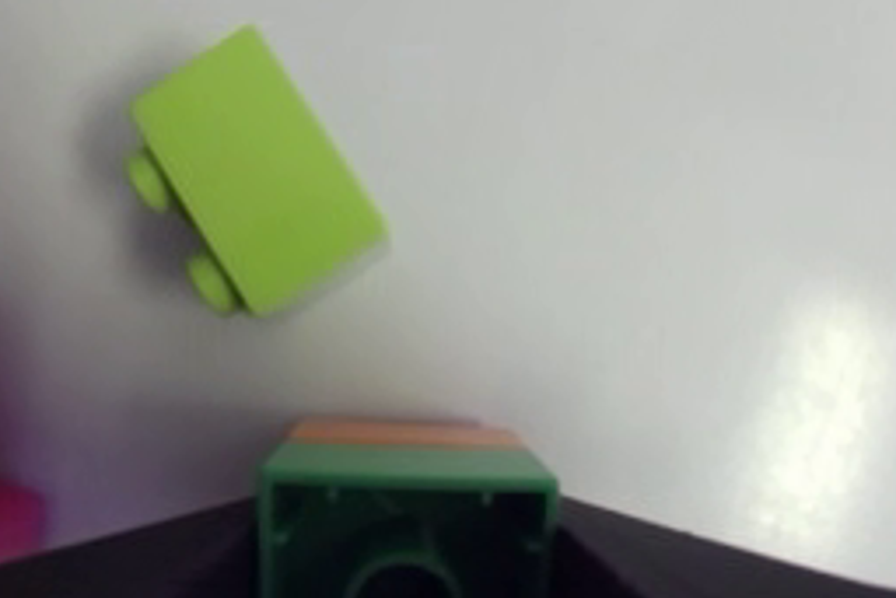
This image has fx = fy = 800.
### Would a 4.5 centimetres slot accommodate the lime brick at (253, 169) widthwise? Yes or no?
Yes

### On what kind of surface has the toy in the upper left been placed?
A smooth, pale grey surface

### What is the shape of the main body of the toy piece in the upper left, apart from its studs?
Its main body appears rectangular.

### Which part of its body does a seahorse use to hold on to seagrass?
Its tail

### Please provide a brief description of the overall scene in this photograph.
A lime green toy brick with its studs visible lies on its side on a pale, smooth surface. At the bottom edge, a darker green hollow block with an orange layer behind it is seen between dark parts, and a bit of something pink shows at the left edge. A bright reflection appears on the right.

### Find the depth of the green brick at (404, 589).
9.1 centimetres, roughly.

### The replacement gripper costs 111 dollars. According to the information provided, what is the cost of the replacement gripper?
The replacement gripper costs 111 dollars.

